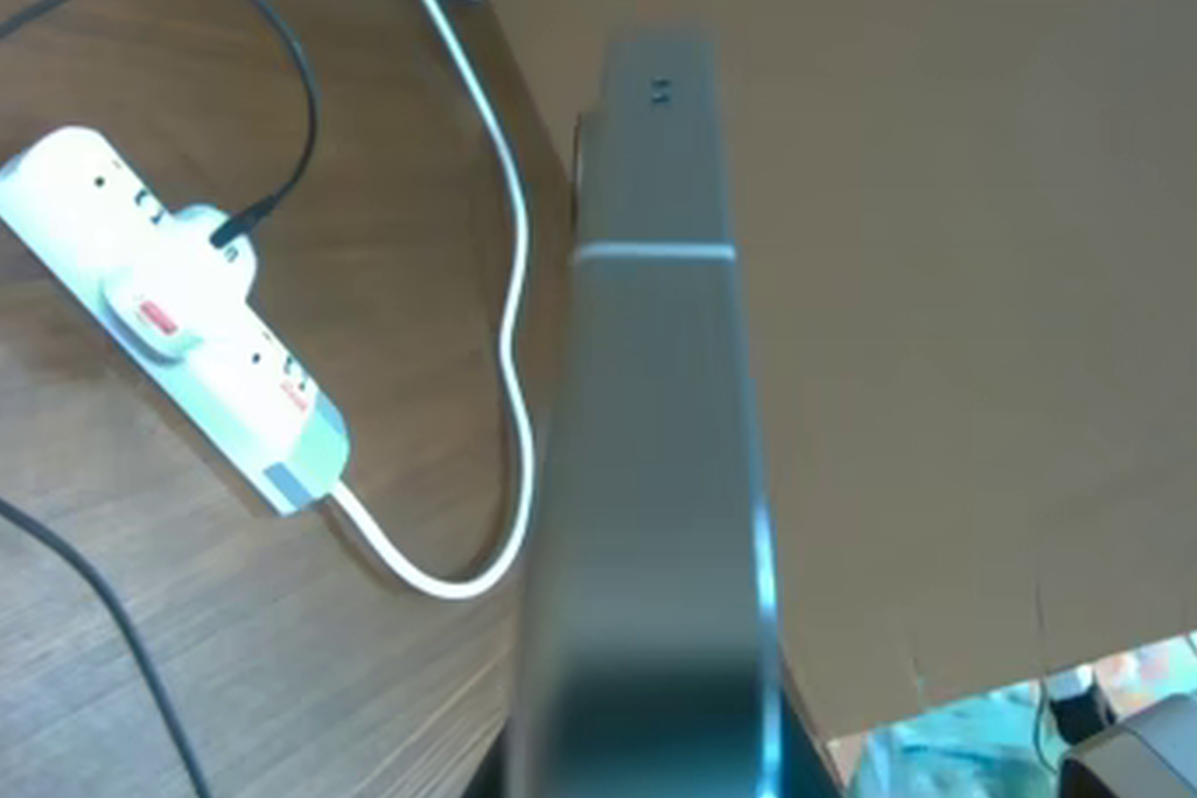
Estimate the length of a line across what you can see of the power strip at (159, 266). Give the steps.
Real size ≈ 20.6 cm
Opposite edges: (42, 140), (345, 466)
Size in pixels = √((345 - 42)² + (466 - 140)²) = 445 px
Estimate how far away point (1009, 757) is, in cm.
243.3
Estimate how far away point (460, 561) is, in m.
0.674
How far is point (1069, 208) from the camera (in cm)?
88.0
